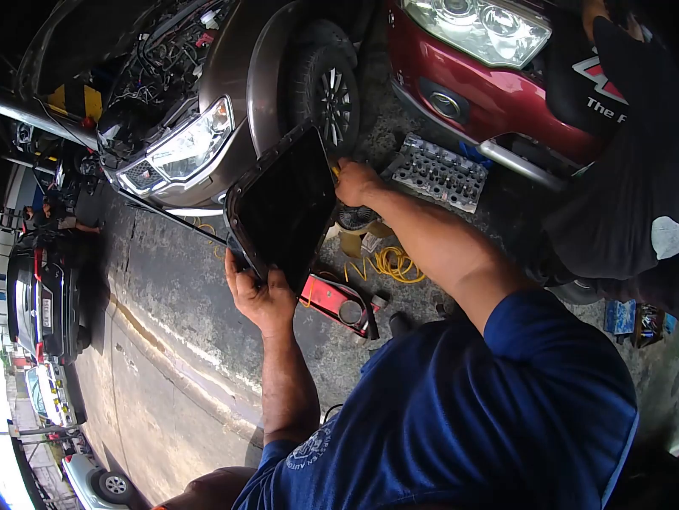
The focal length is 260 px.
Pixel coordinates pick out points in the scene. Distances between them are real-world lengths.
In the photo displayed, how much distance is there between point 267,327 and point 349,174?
0.958ft

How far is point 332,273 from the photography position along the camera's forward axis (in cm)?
148.4

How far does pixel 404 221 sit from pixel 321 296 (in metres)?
1.062

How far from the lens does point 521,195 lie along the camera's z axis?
122.7 cm

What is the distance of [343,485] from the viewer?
0.515 feet

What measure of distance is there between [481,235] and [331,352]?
135.5cm

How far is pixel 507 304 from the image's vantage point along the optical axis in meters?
0.215

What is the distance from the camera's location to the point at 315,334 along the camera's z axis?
4.967 feet

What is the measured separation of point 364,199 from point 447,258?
0.610 feet

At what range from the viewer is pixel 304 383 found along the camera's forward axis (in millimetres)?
389

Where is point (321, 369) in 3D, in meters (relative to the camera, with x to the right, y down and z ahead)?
(-0.103, 0.693, 1.479)

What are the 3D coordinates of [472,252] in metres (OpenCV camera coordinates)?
(0.161, -0.005, 0.288)

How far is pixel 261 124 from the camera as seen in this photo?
84.8 cm

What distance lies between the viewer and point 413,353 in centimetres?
36.4

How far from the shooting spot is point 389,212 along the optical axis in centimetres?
40.2

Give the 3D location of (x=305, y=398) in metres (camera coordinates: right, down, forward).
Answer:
(-0.055, 0.236, 0.382)
